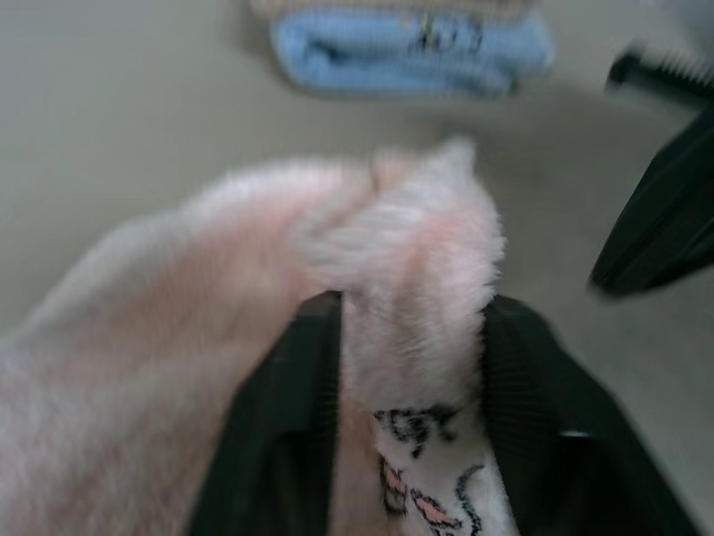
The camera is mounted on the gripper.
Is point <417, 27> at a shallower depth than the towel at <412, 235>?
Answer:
No.
